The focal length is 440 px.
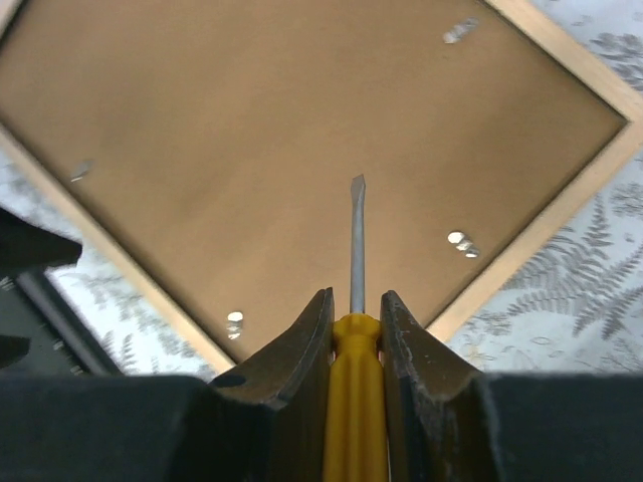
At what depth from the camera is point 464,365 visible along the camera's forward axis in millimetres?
80

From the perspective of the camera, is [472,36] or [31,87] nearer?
[472,36]

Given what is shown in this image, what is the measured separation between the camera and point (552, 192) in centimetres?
27.6

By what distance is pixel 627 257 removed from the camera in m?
0.266

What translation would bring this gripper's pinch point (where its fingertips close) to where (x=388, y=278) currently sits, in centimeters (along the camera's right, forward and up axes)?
(3.6, 16.4, -0.7)

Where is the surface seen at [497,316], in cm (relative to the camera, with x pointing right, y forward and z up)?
(12.4, 29.4, -5.3)

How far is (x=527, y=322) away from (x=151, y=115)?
12.91 inches

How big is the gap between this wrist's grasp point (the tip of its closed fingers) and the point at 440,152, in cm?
18.2

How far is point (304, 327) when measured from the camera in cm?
10.6

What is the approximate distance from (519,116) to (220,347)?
27.8cm

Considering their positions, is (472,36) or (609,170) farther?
(472,36)

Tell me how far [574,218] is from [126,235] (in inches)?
13.59

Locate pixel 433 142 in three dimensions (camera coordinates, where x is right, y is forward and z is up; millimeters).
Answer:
(78, 297, 69)

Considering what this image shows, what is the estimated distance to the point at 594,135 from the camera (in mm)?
264

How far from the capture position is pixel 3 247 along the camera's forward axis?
0.220 metres

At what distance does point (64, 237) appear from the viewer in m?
0.253

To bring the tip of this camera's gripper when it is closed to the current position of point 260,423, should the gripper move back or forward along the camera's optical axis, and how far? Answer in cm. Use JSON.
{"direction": "back", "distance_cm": 10.2}

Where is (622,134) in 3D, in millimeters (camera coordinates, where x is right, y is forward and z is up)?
(192, 260, 68)

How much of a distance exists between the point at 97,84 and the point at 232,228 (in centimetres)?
16.7

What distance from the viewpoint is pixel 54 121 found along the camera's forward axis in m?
0.389

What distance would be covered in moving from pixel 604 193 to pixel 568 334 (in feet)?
0.320

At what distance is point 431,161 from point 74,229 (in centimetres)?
30.9

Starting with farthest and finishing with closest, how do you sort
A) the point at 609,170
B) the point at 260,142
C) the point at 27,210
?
the point at 27,210, the point at 260,142, the point at 609,170

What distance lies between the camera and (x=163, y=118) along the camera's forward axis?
0.358 meters

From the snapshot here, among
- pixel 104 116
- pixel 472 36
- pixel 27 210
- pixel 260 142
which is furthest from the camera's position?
pixel 27 210

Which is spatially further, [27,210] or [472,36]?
[27,210]

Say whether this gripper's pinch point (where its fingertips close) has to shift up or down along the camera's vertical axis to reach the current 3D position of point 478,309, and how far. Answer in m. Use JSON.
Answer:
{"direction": "down", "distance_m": 0.029}
